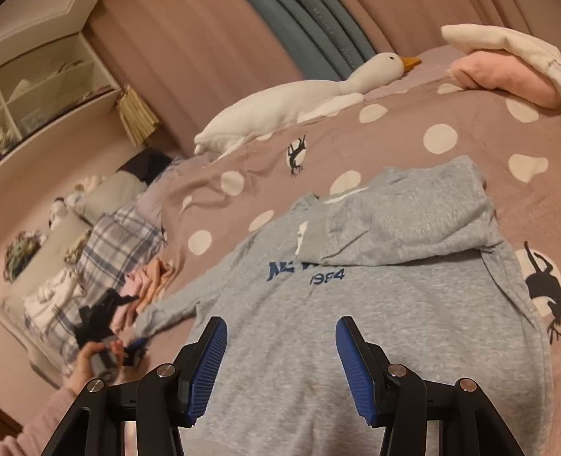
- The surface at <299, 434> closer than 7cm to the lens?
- nope
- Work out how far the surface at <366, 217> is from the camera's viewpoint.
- approximately 29cm
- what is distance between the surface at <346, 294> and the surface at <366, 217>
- approximately 10cm
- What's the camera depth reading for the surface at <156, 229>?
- approximately 106cm
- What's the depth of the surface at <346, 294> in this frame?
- approximately 25cm
